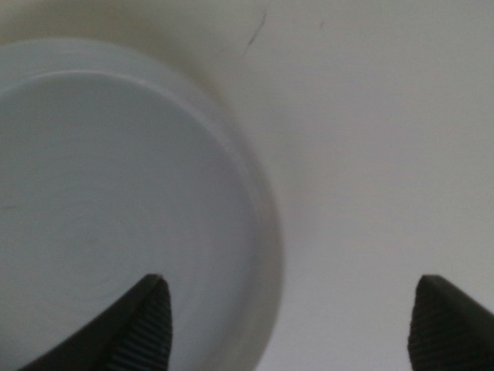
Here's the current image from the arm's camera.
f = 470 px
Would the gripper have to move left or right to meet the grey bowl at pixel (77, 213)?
left

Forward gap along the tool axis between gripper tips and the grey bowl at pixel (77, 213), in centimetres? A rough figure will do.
approximately 9 centimetres

